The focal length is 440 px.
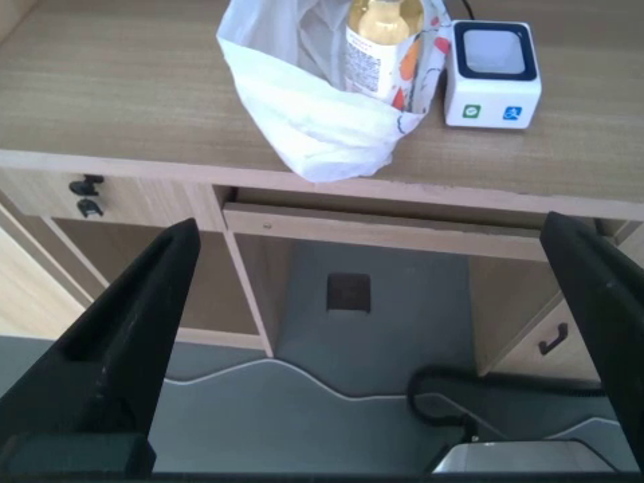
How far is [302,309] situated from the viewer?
1.135m

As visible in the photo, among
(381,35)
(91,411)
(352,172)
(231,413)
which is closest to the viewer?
(91,411)

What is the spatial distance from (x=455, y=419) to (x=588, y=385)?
1.069 ft

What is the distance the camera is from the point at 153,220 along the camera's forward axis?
0.588 meters

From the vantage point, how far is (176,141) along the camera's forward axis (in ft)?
1.590

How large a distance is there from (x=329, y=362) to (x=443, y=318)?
1.027 ft

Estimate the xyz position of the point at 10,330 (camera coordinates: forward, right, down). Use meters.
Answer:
(1.014, -0.726, 0.208)

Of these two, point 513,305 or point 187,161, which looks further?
point 513,305

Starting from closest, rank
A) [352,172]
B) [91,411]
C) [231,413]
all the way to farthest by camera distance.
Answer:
[91,411]
[352,172]
[231,413]

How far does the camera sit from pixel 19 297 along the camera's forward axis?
0.837 meters

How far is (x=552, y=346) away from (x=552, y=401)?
0.357 m

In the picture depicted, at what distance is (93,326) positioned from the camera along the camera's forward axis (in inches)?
3.49

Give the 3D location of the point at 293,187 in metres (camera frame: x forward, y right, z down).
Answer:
(0.476, -0.032, -0.058)

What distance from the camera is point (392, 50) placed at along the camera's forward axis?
15.25 inches

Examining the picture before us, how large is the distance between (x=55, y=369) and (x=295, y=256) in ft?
3.729

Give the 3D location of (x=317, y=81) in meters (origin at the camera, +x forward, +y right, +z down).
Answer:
(0.402, -0.005, -0.145)

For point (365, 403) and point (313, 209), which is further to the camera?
point (365, 403)

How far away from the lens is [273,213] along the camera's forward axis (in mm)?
557

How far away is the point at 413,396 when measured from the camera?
100.8 cm

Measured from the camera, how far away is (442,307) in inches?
44.72

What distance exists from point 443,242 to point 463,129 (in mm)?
143

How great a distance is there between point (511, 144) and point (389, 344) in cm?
69.8
